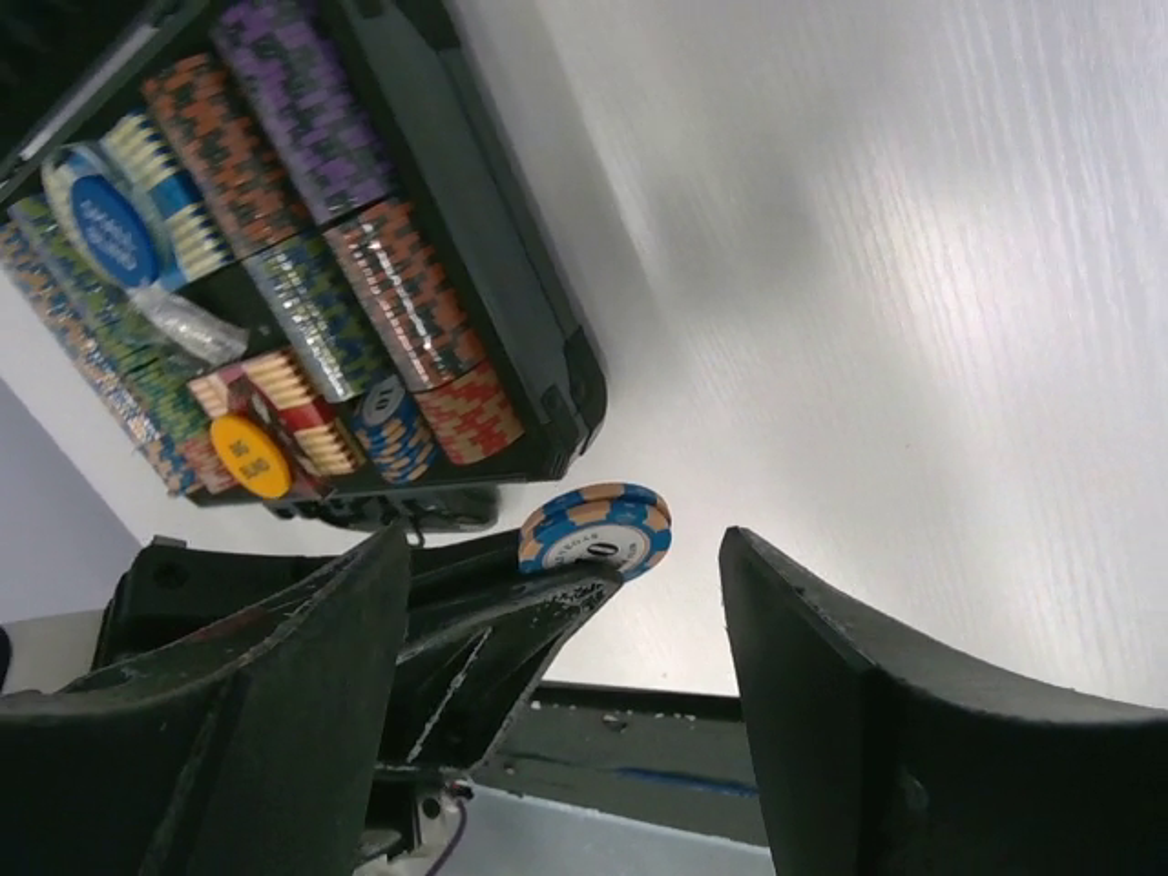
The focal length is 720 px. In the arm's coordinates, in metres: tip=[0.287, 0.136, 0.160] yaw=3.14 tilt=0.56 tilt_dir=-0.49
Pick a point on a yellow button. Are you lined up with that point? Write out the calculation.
Yellow button: pixel (252, 457)
Where the gripper would land: (773, 291)
Offset right in the picture ≈ -0.223 m
Offset up in the picture ≈ -0.108 m
Picture right, in the arm's axes = (cos(yaw), sin(yaw)) = (cos(3.14), sin(3.14)) = (-1.000, 0.002)
Picture up, in the arm's axes = (-sin(yaw), cos(yaw)) = (-0.002, -1.000)
Move = offset right × picture right + offset up × picture up = -0.223 × (-1.000, 0.002) + (-0.108) × (-0.002, -1.000) = (0.223, 0.108) m
Target = tip + move = (0.287, 0.136) + (0.223, 0.108) = (0.510, 0.244) m
Length of the move = √(0.223² + 0.108²) = 0.248 m
Lined up (within 0.02 m)? 0.248 ≥ 0.02, so no
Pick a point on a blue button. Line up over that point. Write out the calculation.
Blue button: pixel (115, 232)
Where the gripper would land: (773, 291)
Offset right in the picture ≈ -0.262 m
Offset up in the picture ≈ -0.001 m
Picture right, in the arm's axes = (cos(yaw), sin(yaw)) = (cos(3.14), sin(3.14)) = (-1.000, 0.002)
Picture up, in the arm's axes = (-sin(yaw), cos(yaw)) = (-0.002, -1.000)
Move = offset right × picture right + offset up × picture up = -0.262 × (-1.000, 0.002) + (-0.001) × (-0.002, -1.000) = (0.262, 0.000) m
Target = tip + move = (0.287, 0.136) + (0.262, 0.000) = (0.549, 0.136) m
Length of the move = √(0.262² + 0.000²) = 0.262 m
Already lined up (within 0.02 m)? 0.262 ≥ 0.02, so no
